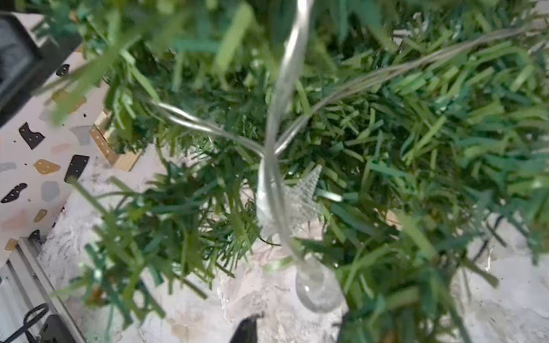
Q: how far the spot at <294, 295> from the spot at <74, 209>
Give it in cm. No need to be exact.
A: 45 cm
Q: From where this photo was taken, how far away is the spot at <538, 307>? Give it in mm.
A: 234 mm
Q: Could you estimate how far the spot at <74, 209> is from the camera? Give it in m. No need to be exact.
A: 0.61 m
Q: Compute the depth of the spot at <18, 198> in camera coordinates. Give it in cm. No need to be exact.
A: 65 cm
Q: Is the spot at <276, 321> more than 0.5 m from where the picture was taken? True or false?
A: False
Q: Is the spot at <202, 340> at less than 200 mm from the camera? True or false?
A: False
